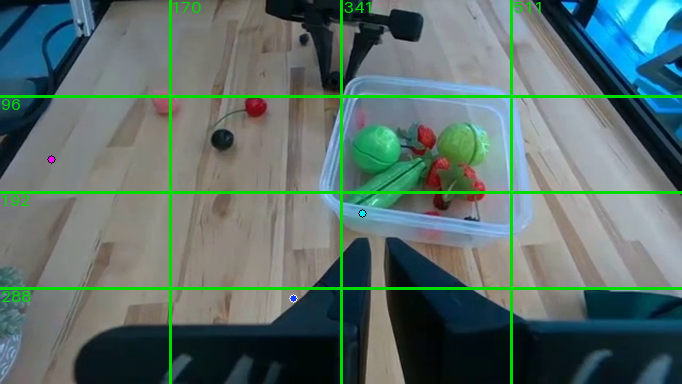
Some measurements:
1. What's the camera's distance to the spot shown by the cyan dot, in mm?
304
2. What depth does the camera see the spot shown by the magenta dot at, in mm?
394
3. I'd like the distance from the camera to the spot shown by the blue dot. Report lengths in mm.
302
